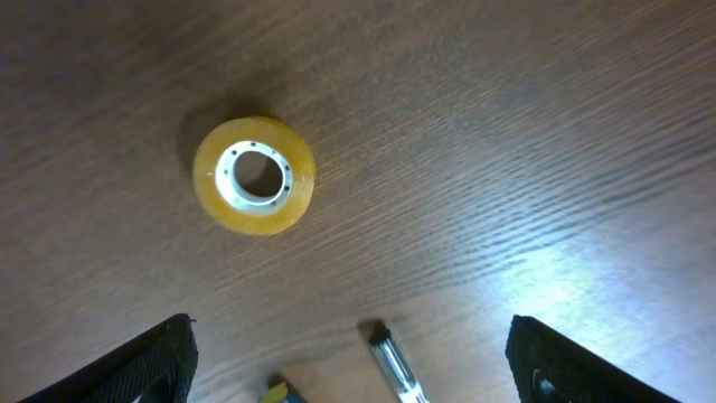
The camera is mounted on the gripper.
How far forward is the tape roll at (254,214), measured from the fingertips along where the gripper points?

8.3cm

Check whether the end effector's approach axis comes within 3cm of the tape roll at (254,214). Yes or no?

no

